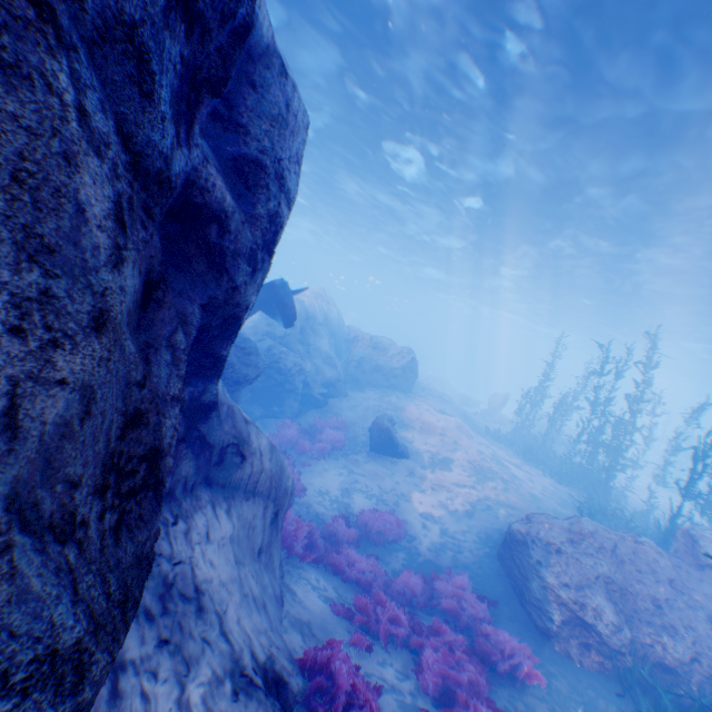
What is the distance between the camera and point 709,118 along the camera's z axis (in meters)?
10.3

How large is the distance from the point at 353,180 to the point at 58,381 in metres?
25.3

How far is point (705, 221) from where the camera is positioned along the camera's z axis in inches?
582

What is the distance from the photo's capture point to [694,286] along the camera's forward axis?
68.1 ft

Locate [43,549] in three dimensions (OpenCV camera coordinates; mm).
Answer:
(-1114, 689, 1271)

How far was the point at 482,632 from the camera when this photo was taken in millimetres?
7270

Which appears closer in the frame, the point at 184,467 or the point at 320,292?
the point at 184,467

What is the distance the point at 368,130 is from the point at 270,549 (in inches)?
717

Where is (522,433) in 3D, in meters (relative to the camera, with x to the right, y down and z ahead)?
(10.88, 5.06, 23.28)

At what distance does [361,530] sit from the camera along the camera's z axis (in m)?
11.1

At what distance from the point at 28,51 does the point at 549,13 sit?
12.5m

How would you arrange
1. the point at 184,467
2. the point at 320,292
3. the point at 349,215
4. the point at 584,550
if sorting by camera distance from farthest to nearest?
the point at 349,215 > the point at 320,292 > the point at 584,550 > the point at 184,467

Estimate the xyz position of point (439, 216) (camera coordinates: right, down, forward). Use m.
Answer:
(5.74, -9.54, 24.31)

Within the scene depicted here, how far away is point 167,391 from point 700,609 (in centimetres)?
1216

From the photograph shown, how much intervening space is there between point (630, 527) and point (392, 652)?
10.1 meters

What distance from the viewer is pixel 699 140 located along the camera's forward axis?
11117mm

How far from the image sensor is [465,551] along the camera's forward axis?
10.7 m

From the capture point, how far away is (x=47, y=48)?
1.35 m

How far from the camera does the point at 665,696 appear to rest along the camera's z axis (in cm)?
656

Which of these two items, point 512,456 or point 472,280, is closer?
point 512,456

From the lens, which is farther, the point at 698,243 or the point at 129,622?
the point at 698,243

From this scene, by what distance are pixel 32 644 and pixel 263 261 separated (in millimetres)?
3742

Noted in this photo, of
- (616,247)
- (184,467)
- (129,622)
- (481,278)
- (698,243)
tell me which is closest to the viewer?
(129,622)
